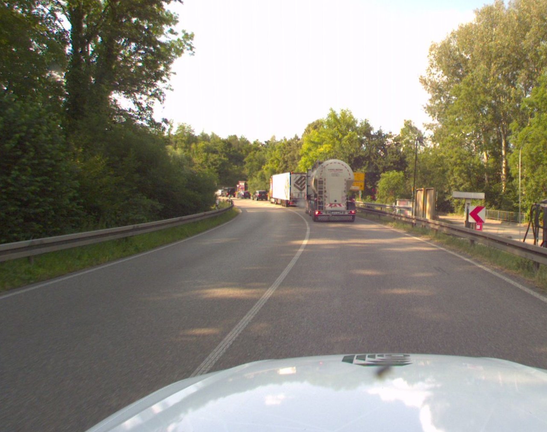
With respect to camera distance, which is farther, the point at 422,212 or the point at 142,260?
the point at 422,212

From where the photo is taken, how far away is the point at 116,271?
9.78m

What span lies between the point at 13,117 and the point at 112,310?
701 cm

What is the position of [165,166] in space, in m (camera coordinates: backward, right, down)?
(-21.21, -4.74, -2.34)

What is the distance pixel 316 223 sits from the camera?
23.8m

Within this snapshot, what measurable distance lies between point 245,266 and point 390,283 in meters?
3.58

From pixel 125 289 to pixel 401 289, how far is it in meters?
4.61

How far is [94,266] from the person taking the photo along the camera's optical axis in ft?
35.1

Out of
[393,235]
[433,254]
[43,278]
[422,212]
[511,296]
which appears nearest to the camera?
[511,296]

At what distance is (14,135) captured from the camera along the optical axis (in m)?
11.6

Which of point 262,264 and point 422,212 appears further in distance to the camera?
point 422,212

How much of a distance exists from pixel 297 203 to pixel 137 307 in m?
41.3

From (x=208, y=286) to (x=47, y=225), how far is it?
7065 mm

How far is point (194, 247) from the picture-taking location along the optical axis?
14.0m

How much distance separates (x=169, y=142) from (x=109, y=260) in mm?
15532

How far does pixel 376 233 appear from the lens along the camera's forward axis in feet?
55.1

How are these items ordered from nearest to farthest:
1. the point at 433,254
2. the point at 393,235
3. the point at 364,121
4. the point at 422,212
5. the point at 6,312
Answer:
the point at 6,312 < the point at 433,254 < the point at 393,235 < the point at 422,212 < the point at 364,121

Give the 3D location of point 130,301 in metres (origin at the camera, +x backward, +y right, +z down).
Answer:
(-6.93, -2.01, 1.24)

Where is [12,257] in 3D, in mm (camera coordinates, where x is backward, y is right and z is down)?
(-8831, -4476, 706)

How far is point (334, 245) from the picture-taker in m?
12.9

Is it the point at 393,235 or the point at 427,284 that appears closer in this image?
the point at 427,284

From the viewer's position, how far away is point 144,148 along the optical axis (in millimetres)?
20813

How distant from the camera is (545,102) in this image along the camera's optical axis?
3306cm
